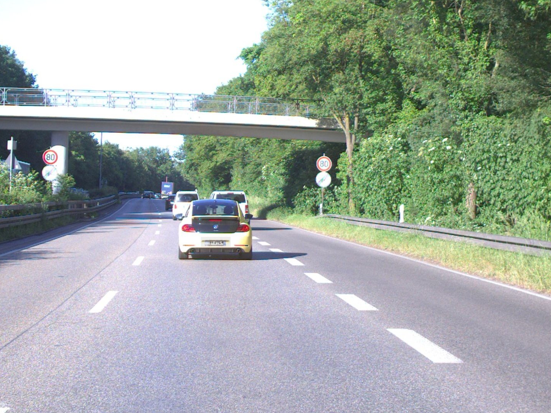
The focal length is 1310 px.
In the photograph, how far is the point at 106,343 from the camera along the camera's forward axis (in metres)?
14.1

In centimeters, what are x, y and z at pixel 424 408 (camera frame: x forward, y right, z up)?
(984, 111, -150)

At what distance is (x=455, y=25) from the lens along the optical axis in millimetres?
41873

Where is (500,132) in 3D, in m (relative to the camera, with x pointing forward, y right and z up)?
(38.49, 6.57, 2.15)

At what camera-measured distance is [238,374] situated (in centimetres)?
1164

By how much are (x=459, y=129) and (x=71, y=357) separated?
35288mm

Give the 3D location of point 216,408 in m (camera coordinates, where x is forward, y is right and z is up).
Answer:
(9.71, -0.43, -1.49)

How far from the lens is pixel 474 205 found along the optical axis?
42418mm

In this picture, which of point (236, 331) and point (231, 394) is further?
point (236, 331)

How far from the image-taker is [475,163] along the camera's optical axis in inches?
1694

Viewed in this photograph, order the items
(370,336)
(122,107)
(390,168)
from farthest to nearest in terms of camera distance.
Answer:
(122,107), (390,168), (370,336)

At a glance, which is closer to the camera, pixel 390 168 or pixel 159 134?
pixel 390 168

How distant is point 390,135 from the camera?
206 feet

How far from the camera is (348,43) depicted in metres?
60.2

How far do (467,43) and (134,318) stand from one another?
88.6ft

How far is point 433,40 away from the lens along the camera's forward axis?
47.8 m

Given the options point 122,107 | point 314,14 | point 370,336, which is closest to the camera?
point 370,336

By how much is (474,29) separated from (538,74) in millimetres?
6803

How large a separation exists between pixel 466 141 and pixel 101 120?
35658 mm

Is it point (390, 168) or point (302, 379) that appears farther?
point (390, 168)

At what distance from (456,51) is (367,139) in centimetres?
2517

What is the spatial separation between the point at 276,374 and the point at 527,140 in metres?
27.4

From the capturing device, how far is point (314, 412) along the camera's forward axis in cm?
956
